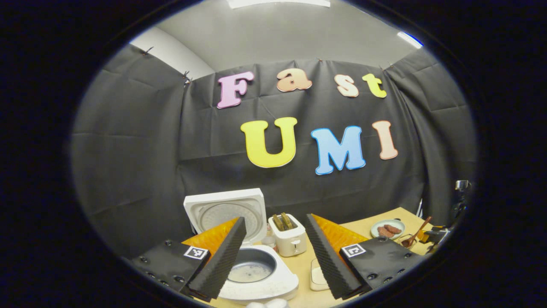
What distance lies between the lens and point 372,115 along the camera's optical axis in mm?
754

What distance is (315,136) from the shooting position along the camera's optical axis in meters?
0.817

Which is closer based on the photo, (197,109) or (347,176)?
(347,176)

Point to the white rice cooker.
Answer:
(273, 280)

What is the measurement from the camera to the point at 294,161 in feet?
2.658

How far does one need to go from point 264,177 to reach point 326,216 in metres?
0.492

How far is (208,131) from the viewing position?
33.70 inches

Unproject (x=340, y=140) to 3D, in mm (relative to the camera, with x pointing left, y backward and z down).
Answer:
(-425, -792, -111)

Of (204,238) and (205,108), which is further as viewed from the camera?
(205,108)

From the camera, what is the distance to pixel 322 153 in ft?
2.620

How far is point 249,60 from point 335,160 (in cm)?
235.1

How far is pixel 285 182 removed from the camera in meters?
0.800

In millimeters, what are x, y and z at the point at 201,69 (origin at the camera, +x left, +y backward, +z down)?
(1251, -1643, -1688)

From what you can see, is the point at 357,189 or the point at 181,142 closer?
the point at 357,189

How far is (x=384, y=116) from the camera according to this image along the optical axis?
2.363 ft

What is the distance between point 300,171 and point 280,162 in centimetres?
13.2

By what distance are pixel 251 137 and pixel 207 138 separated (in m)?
0.320

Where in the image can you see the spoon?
[410, 241]

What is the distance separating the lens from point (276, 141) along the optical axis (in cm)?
84.6
